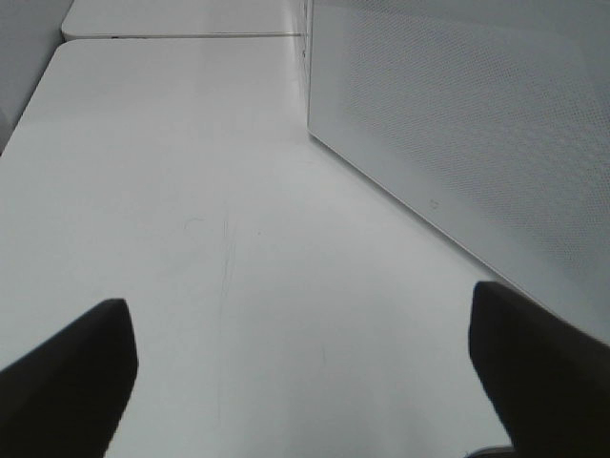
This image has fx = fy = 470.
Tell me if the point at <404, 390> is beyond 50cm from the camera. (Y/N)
N.
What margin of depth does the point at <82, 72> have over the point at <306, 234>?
~17.8cm.
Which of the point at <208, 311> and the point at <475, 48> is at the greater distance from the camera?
The point at <208, 311>.
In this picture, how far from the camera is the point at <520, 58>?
~30.8cm.
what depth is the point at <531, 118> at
~32.2cm.
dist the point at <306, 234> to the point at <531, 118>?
~21.7cm.
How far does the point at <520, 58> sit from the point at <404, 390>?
~24.6cm.
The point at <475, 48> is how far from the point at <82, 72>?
~51.4cm.
